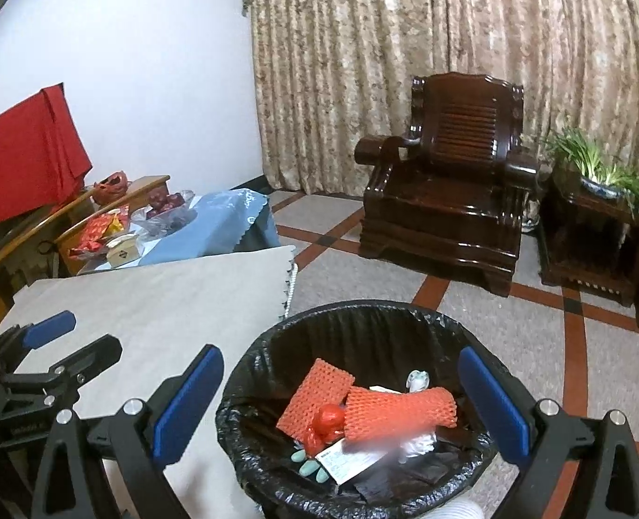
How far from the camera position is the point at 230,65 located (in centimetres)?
203.8

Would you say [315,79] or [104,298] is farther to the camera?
[315,79]

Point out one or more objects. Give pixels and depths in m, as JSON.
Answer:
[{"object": "bin", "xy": [359, 411], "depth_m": 0.319}]

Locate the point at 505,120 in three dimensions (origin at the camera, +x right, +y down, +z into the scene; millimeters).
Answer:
(1025, -800, 1226)

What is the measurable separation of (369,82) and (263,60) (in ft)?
3.598

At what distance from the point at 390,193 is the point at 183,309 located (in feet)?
3.481

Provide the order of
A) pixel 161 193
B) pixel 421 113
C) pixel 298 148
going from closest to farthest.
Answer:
pixel 161 193 → pixel 421 113 → pixel 298 148

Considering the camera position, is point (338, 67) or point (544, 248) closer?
point (544, 248)

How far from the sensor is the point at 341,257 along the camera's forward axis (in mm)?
1553

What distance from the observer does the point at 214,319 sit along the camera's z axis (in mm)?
504

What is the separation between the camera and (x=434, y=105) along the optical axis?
145.7 centimetres

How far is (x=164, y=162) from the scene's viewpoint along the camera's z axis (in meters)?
1.869

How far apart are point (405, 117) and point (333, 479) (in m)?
2.027

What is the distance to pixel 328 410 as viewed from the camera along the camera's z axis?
33.2 cm

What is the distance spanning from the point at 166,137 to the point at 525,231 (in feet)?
8.659

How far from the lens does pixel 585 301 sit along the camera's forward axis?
3.042ft

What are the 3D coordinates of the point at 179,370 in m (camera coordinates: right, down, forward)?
(-0.231, 0.176, 0.402)

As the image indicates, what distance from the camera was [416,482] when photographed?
0.210 metres
